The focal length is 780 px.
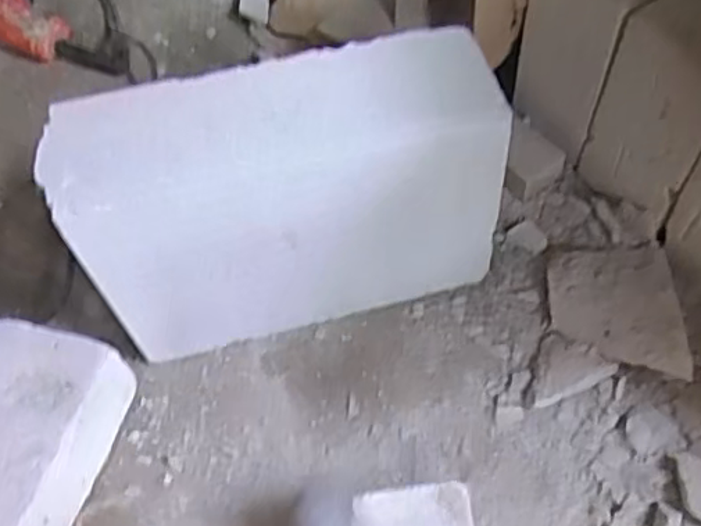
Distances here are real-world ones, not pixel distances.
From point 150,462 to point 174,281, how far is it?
0.153 m

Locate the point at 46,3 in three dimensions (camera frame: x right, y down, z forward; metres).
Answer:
(-0.330, -0.282, 0.862)

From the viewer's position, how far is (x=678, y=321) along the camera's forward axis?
1.902 feet

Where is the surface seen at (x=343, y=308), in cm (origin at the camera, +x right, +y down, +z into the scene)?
(-0.5, 3.7, 62.6)

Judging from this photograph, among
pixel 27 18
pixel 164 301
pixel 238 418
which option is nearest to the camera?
pixel 164 301

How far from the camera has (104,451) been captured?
593 mm

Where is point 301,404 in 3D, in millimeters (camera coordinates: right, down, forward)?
(-38, 111, 612)

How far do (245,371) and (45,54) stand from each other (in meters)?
0.418

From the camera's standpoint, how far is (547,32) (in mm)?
655

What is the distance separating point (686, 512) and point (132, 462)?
40.9 centimetres

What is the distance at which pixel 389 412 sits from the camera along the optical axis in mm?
605

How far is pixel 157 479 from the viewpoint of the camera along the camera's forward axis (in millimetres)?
590

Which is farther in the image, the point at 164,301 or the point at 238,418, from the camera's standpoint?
the point at 238,418

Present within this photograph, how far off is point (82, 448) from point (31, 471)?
0.043 meters

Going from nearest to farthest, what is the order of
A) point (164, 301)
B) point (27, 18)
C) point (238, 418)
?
point (164, 301) → point (238, 418) → point (27, 18)

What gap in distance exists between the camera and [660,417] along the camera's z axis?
583 mm

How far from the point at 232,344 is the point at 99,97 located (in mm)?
222

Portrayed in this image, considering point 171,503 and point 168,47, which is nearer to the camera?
point 171,503

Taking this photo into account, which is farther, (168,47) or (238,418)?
(168,47)

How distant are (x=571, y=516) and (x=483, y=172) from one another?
25.6 cm

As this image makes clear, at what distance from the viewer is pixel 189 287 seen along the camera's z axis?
1.809 ft

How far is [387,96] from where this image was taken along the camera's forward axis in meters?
0.508

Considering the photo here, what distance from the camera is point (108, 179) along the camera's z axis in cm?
48.8
